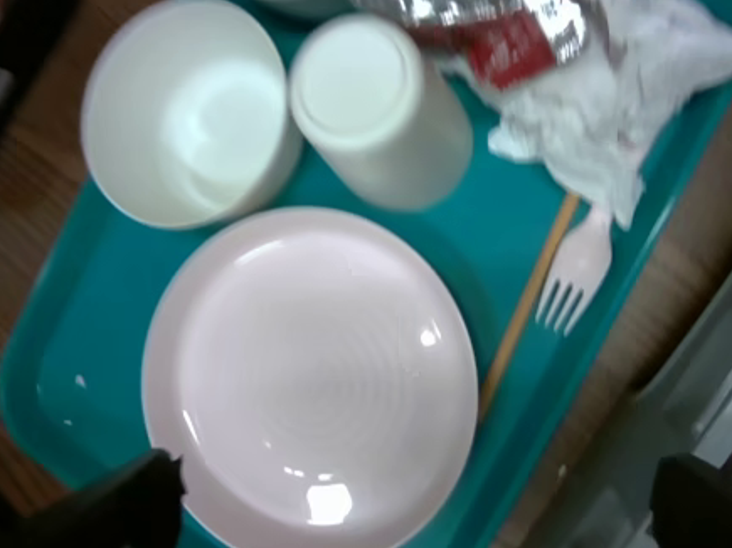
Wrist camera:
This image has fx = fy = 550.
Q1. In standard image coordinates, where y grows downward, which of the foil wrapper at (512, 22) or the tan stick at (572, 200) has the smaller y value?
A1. The foil wrapper

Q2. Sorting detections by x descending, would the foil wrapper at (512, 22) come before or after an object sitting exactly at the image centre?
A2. Before

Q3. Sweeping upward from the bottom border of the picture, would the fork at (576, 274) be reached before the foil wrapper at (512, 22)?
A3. Yes

